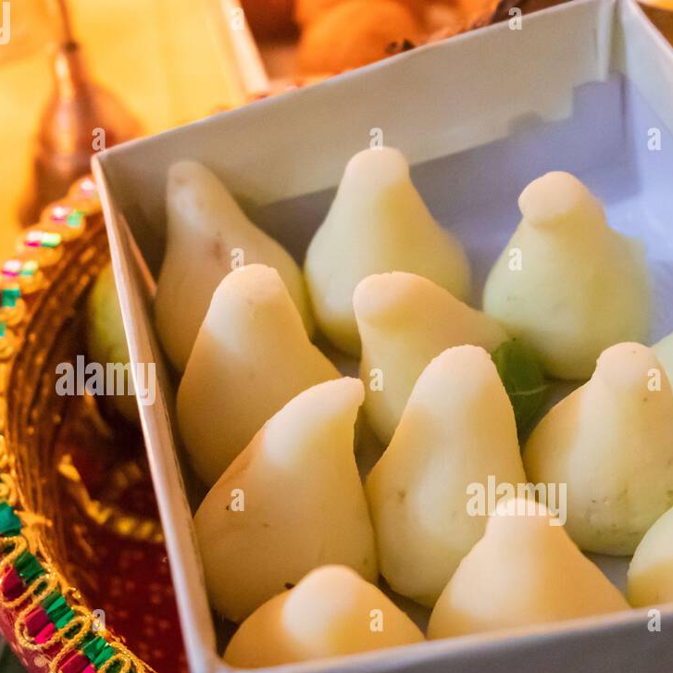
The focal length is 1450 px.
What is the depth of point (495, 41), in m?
0.327
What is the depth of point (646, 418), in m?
0.261
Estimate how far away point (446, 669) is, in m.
0.215
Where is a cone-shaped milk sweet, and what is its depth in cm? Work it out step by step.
Pixel: (443, 472)
Opposite edges: (405, 594), (481, 349)
Size in pixels = sqrt((481 - 405)^2 + (594 - 349)^2) = 257 px
Actual size ≈ 4.6 cm
Depth = focal length * actual size / size in pixels = 1450 * 4.6 / 257 = 26.0 cm
